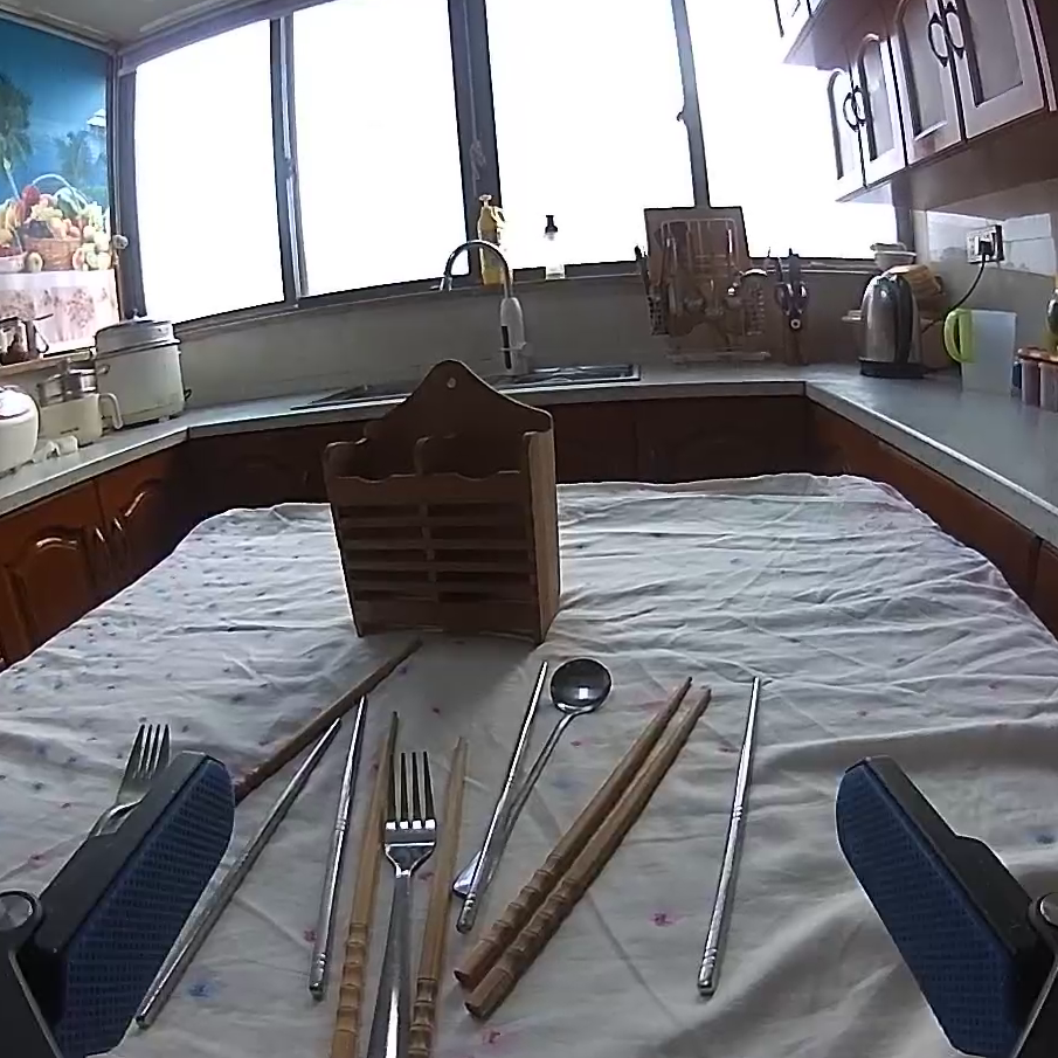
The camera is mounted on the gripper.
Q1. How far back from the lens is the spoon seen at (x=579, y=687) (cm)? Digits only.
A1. 40.3

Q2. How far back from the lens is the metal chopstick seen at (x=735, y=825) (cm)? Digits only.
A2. 28.7

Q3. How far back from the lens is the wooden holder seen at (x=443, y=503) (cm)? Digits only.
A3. 47.3

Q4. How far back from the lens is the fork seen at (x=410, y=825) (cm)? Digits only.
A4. 30.6

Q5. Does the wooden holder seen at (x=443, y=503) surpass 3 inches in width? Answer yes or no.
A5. yes

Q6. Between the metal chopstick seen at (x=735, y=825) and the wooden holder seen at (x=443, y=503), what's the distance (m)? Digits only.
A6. 0.280

